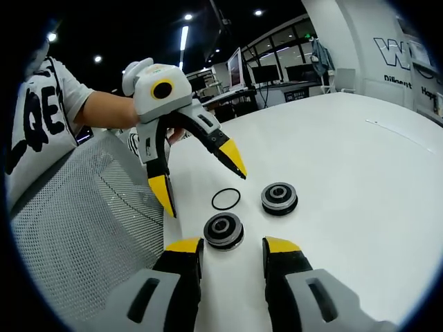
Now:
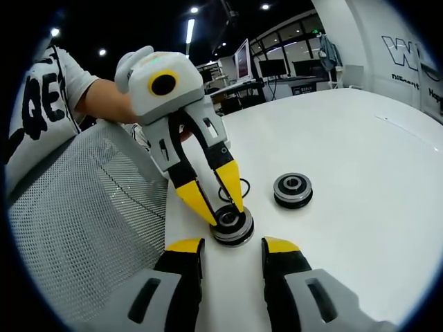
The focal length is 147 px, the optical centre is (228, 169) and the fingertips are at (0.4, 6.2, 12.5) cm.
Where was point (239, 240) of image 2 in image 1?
[231, 245]
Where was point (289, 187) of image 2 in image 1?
[275, 196]
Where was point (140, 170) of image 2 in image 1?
[137, 181]
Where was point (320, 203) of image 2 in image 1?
[308, 207]
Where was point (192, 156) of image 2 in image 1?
[187, 166]
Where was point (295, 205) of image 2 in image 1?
[282, 212]
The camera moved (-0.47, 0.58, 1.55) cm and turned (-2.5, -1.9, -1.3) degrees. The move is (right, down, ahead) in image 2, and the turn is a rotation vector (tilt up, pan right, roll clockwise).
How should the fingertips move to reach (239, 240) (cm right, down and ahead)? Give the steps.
In image 1: (231, 245)
Lens distortion: small
Corrected for the turn = (231, 245) rotated by (2.5, 1.9, 1.3) degrees = (234, 237)
Parallax in x = 234 − 239 = -5 px, too small to triangulate
Estimated depth ≈ 12.0 cm
Right of the camera ≈ 1.0 cm
Down from the camera ≈ 6.4 cm
Offset = (right, down, depth) − fingertips = (1.0, 6.4, 12.0) − (0.4, 6.2, 12.5) = (0.6, 0.2, -0.5) cm
Between the fingers? yes
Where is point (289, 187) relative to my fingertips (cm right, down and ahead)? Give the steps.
In image 1: (275, 196)
Lens distortion: small
Corrected for the turn = (275, 196) rotated by (2.5, 1.9, 1.3) degrees = (280, 191)
Parallax in x = 280 − 289 = -9 px, too small to triangulate
Estimated depth ≈ 13.9 cm
Right of the camera ≈ 6.2 cm
Down from the camera ≈ 1.8 cm
Offset = (right, down, depth) − fingertips = (6.2, 1.8, 13.9) − (0.4, 6.2, 12.5) = (5.8, -4.4, 1.4) cm
Between the fingers? no
